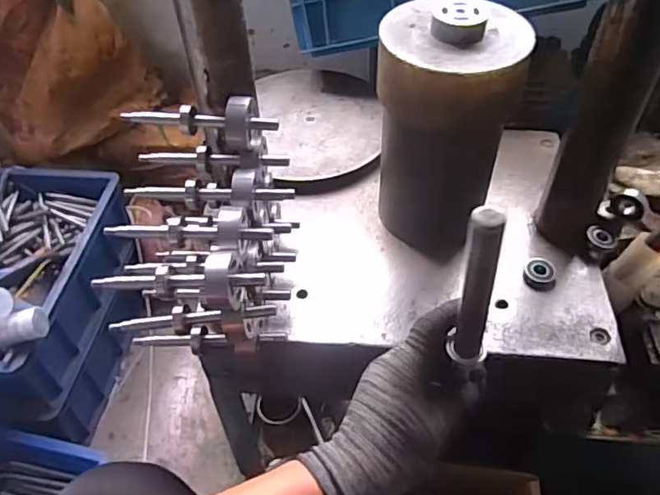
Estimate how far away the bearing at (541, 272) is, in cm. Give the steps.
Edges: (539, 258), (539, 291)
Physical size ≈ 3.9 cm
Size in the image = 291 − 258 = 33 px
Focal length ≈ 560 px
Distance = focal length × physical size ÷ size in the image = 560 × 3.9 ÷ 33 = 66.2 cm
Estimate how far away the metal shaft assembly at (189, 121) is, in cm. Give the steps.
Edges: (121, 119), (276, 120)
Physical size ≈ 15.6 cm
Size in the image = √((276 − 121)² + (120 − 119)²) = 155 px
Distance = focal length × physical size ÷ size in the image = 560 × 15.6 ÷ 155 = 56.4 cm
